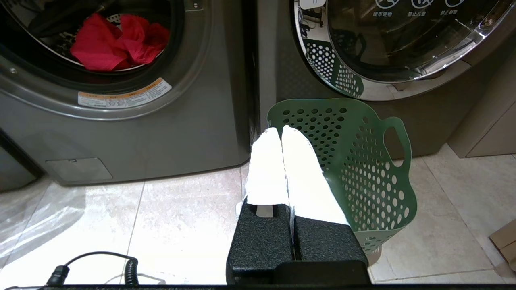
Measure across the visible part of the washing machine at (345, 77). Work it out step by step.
Physical size ≈ 62.2 cm
Edge pixels: (259, 77), (490, 77)
Size in pixels = 490 − 259 = 231 px
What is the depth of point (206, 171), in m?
0.91
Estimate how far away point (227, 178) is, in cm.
89.3
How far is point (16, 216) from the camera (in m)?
0.80
